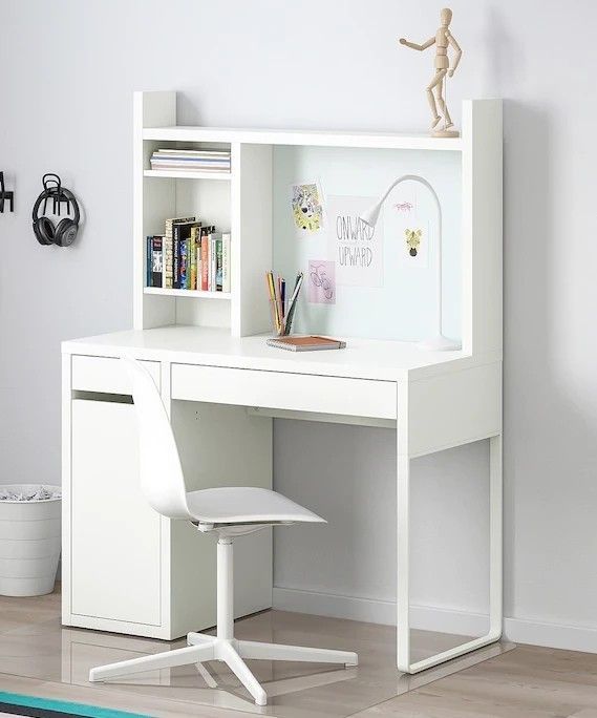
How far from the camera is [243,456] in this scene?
5771mm

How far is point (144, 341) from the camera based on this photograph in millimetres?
5632

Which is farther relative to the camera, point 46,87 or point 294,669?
point 46,87

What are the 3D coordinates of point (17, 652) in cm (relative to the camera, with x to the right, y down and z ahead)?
(-74, 77, 533)

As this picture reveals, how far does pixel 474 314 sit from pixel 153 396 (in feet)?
3.01

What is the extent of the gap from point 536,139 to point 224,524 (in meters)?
1.33

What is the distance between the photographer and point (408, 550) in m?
5.06

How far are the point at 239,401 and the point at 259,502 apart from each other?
0.33 meters

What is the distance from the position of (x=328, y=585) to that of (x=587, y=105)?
1.62m

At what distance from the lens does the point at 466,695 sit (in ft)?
16.2

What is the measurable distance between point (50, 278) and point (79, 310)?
0.15 m

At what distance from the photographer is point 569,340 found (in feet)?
17.5

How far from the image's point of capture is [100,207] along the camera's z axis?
6.20 meters

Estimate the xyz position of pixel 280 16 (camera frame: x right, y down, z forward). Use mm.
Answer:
(-51, -974, 5746)

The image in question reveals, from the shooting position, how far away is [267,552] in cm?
595

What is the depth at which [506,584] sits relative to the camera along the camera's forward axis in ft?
18.1

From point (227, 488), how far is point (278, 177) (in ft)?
3.36

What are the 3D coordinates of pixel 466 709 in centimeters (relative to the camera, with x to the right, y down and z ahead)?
(40, 83, 481)

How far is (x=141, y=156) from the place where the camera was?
580 cm
